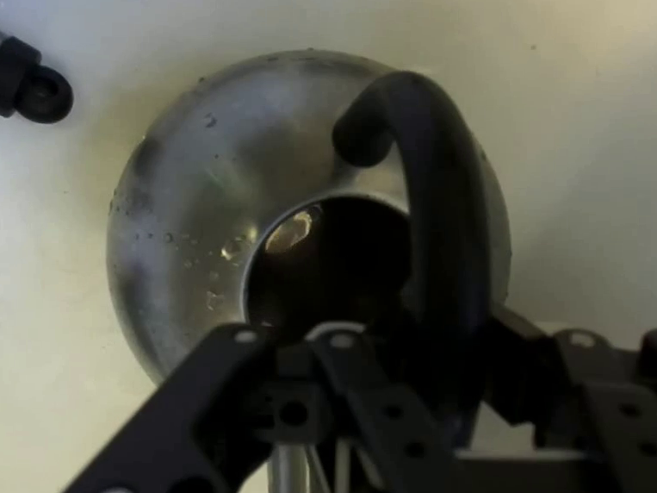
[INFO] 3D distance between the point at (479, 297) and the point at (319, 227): 11.1 cm
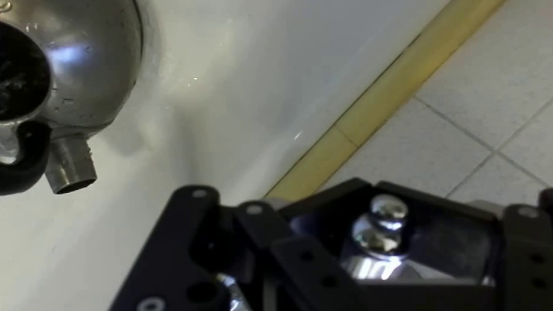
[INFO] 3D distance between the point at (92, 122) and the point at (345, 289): 31.5 cm
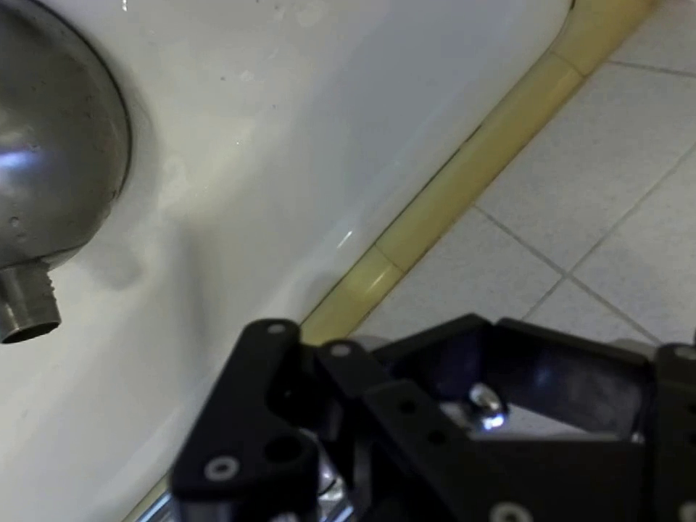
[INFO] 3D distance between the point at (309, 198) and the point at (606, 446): 38.4 cm
